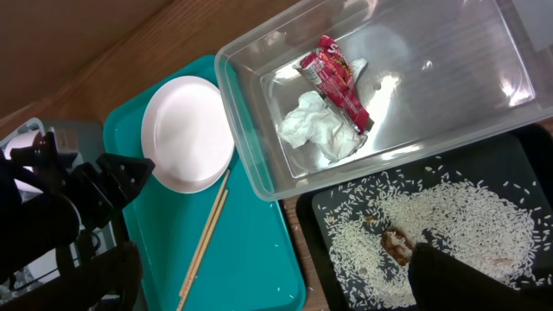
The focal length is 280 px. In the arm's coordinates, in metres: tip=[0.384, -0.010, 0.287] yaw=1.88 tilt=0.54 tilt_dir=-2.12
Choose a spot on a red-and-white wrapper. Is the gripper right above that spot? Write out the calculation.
Red-and-white wrapper: at (325, 66)
Where the gripper would land: (345, 185)
Error right in the image ≈ -0.039 m
Error up in the image ≈ 0.142 m
Image right, in the arm's axes = (cos(yaw), sin(yaw)) = (cos(1.88), sin(1.88)) = (-0.304, 0.953)
Image up, in the arm's axes = (-sin(yaw), cos(yaw)) = (-0.953, -0.304)
Move = error right · image right + error up · image up = -0.039 · (-0.304, 0.953) + 0.142 · (-0.953, -0.304) = (-0.123, -0.080) m
New position = tip + move = (0.384, -0.010) + (-0.123, -0.080) = (0.261, -0.090) m
Length of the move = √((-0.123)² + (-0.080)²) = 0.147 m
Lined up (within 0.02 m)? 0.147 ≥ 0.02, so no
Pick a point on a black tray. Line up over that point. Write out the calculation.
Black tray: at (513, 155)
Where the gripper would land: (345, 185)
Error right in the image ≈ 0.165 m
Error up in the image ≈ 0.029 m
Image right, in the arm's axes = (cos(yaw), sin(yaw)) = (cos(1.88), sin(1.88)) = (-0.304, 0.953)
Image up, in the arm's axes = (-sin(yaw), cos(yaw)) = (-0.953, -0.304)
Move = error right · image right + error up · image up = 0.165 · (-0.304, 0.953) + 0.029 · (-0.953, -0.304) = (-0.078, 0.148) m
New position = tip + move = (0.384, -0.010) + (-0.078, 0.148) = (0.306, 0.138) m
Length of the move = √((-0.078)² + 0.148²) = 0.167 m
Lined up before the move (within 0.02 m)? 0.167 ≥ 0.02, so no
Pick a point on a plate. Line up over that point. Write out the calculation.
Plate: at (185, 132)
Where the gripper would land: (345, 185)
Error right in the image ≈ -0.277 m
Error up in the image ≈ 0.060 m
Image right, in the arm's axes = (cos(yaw), sin(yaw)) = (cos(1.88), sin(1.88)) = (-0.304, 0.953)
Image up, in the arm's axes = (-sin(yaw), cos(yaw)) = (-0.953, -0.304)
Move = error right · image right + error up · image up = -0.277 · (-0.304, 0.953) + 0.060 · (-0.953, -0.304) = (0.027, -0.282) m
New position = tip + move = (0.384, -0.010) + (0.027, -0.282) = (0.411, -0.292) m
Length of the move = √(0.027² + (-0.282)²) = 0.283 m
Lined up before the move (within 0.02 m)? 0.283 ≥ 0.02, so no
